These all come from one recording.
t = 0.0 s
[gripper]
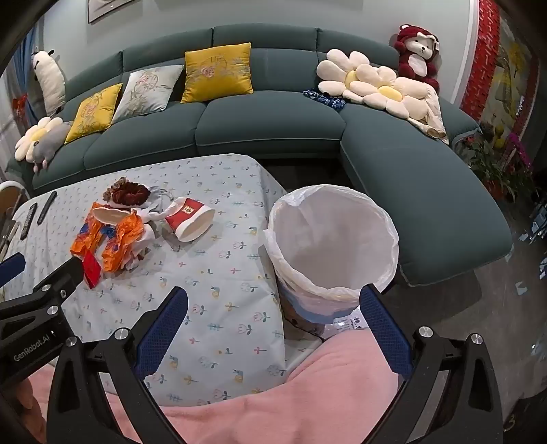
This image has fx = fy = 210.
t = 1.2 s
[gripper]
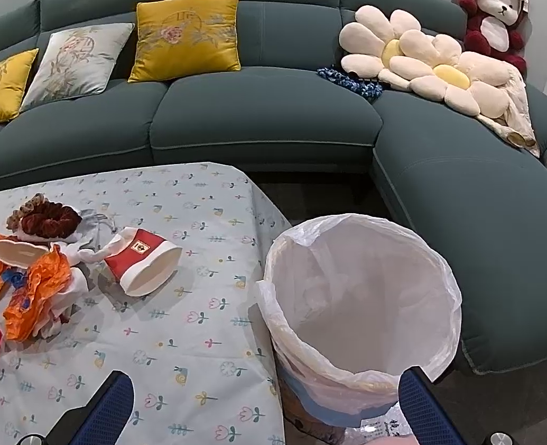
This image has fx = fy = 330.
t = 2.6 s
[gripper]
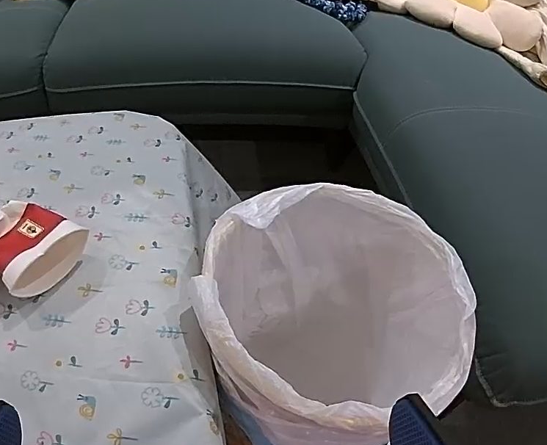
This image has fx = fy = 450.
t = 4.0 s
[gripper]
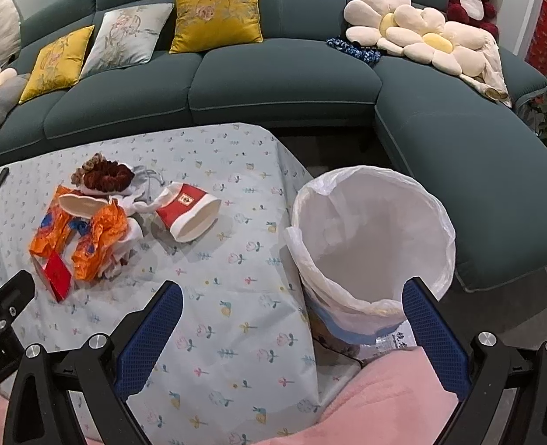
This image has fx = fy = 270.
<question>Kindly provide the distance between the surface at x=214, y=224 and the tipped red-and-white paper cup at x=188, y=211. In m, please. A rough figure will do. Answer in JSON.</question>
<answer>{"result_m": 0.05}</answer>
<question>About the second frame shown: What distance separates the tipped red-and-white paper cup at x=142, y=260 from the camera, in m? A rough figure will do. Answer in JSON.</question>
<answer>{"result_m": 0.37}</answer>
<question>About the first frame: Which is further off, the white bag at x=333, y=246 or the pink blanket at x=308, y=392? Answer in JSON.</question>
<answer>{"result": "white bag"}</answer>
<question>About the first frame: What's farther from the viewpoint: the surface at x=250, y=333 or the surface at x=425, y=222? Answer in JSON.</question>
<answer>{"result": "surface at x=425, y=222"}</answer>
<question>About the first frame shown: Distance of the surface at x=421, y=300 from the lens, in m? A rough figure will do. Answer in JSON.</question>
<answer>{"result_m": 0.76}</answer>
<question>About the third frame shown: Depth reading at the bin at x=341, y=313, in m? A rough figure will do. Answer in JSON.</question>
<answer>{"result_m": 0.55}</answer>
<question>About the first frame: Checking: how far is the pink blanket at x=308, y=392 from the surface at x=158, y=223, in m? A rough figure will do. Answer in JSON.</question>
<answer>{"result_m": 0.41}</answer>
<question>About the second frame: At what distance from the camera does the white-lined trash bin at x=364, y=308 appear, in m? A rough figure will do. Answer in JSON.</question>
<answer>{"result_m": 0.53}</answer>
